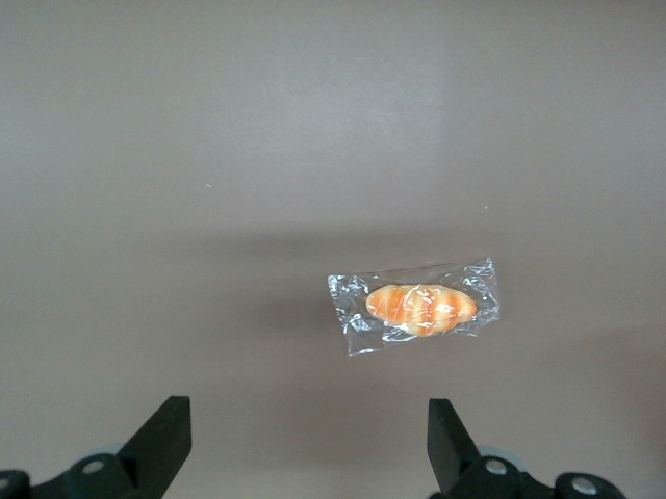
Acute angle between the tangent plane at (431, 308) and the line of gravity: 77 deg
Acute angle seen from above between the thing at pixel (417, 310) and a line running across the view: 0 deg
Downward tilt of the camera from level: 79 deg
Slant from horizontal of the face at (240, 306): 0 deg
